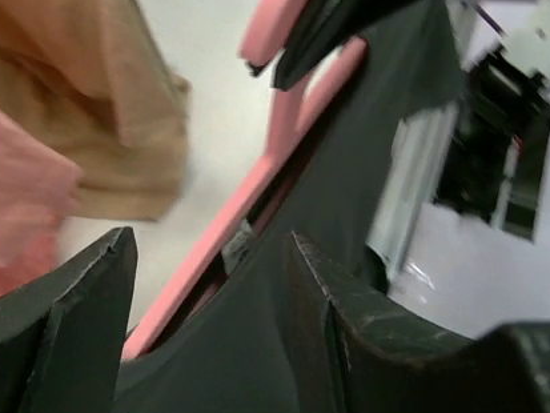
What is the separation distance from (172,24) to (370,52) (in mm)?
580

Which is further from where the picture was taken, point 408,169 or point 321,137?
point 408,169

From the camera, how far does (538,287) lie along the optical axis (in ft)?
1.926

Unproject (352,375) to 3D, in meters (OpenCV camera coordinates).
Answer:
(0.010, 0.021, 0.069)

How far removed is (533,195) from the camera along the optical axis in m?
0.638

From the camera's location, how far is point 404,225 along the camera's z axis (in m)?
0.618

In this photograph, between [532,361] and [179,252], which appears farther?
[179,252]

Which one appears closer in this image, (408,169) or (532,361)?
(532,361)

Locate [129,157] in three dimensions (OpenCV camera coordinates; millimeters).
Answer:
(-180, -60, 634)

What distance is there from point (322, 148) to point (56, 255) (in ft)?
1.408

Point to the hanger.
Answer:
[211,244]

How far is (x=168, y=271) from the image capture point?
0.581 metres

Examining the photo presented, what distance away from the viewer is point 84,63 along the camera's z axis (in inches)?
20.59

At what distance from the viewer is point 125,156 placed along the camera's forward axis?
2.082ft

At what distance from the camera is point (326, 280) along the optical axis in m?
0.105

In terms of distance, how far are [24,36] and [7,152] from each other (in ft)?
1.164

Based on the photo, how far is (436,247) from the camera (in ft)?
1.977

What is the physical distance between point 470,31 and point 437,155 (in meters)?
0.235
